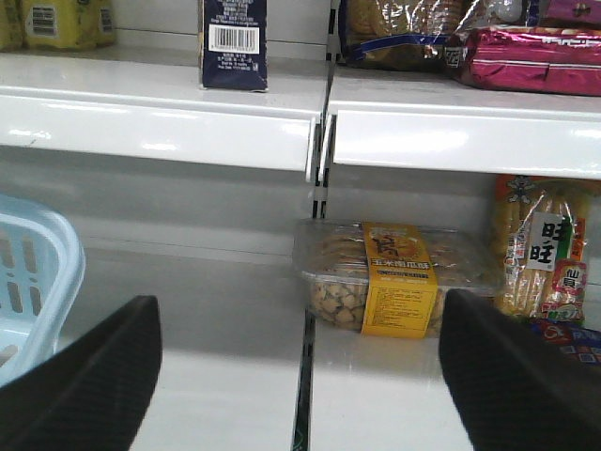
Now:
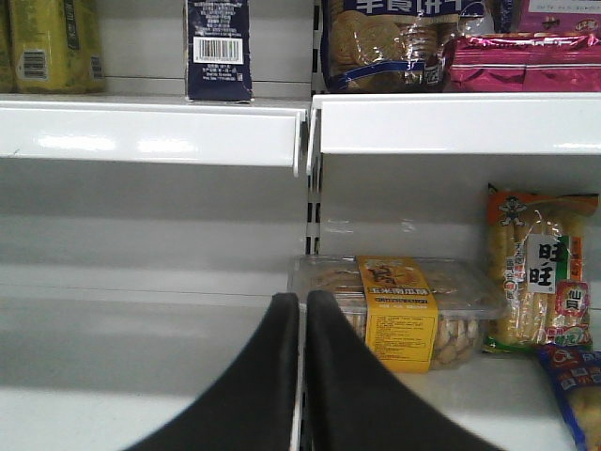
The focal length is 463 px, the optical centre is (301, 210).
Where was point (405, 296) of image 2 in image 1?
[406, 269]
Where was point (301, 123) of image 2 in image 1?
[316, 125]
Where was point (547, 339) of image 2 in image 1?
[541, 313]
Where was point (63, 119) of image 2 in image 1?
[78, 112]
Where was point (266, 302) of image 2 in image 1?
[271, 260]
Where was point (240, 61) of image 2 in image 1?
[256, 51]
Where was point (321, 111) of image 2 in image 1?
[336, 117]
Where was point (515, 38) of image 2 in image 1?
[541, 34]
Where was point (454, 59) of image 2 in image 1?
[477, 53]
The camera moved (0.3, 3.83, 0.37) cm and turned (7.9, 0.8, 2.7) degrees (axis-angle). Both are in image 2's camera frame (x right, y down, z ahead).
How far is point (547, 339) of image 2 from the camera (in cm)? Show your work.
In image 1: (541, 313)
Lens distortion: small
Corrected for the turn = (541, 313) rotated by (-7.9, -0.8, -2.7) degrees = (548, 370)
Shift in y = 370 - 339 = 31 px
Pixels from centre = 370 - 210 = 160 px
Depth = (focal length × move down - pixels from centre × move ahead) / shift = (463 × 3.83 - 160 × 0.37) / 31 = (1773.29 - 59.2) / 31 = 1714.09 / 31 = 55.3 cm
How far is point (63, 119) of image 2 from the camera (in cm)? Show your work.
In image 1: (78, 112)
Lens distortion: small
Corrected for the turn = (78, 112) rotated by (-7.9, -0.8, -2.7) degrees = (71, 187)
Shift in y = 187 - 119 = 68 px
Pixels from centre = 187 - 210 = -23 px
Depth = (focal length × move down - pixels from centre × move ahead) / shift = (463 × 3.83 - (-23) × 0.37) / 68 = (1773.29 - (-8.51)) / 68 = 1781.8 / 68 = 26.2 cm
